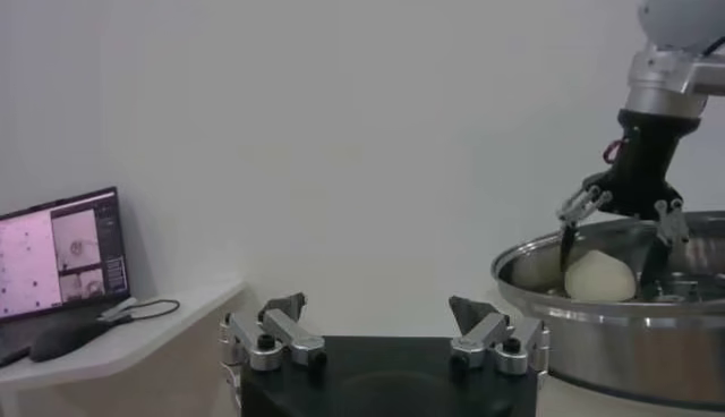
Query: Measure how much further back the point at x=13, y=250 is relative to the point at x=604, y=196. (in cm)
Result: 42.9 centimeters behind.
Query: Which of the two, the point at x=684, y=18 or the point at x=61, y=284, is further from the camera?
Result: The point at x=61, y=284, I'd say.
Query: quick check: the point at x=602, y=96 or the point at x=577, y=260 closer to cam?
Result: The closer one is the point at x=577, y=260.
